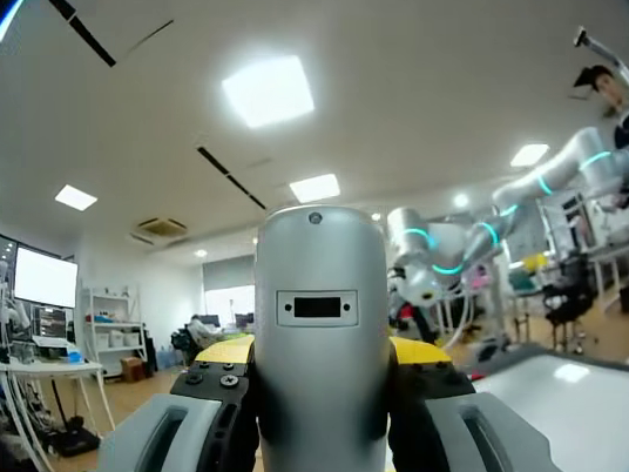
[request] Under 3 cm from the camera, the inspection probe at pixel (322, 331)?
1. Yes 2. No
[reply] 2
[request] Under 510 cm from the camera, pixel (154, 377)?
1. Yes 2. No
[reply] 1
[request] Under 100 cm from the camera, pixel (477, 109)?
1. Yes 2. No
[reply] 2
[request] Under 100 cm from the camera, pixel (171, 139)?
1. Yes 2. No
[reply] 2
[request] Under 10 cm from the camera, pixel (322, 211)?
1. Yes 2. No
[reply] 1
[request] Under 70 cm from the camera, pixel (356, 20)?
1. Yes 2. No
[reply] 2
